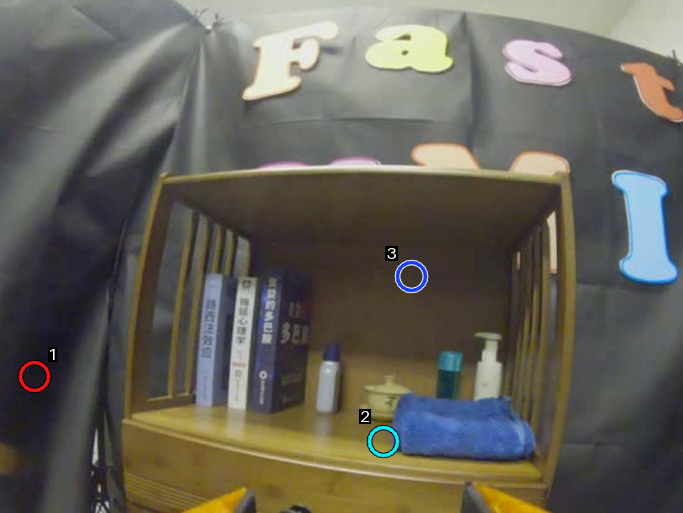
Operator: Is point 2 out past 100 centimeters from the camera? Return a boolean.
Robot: False
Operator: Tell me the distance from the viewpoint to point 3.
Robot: Estimated at 81.1 centimeters.
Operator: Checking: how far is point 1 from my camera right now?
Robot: It's roughly 63.6 centimeters from the lens.
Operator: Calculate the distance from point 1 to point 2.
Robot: Approximately 70.0 centimeters.
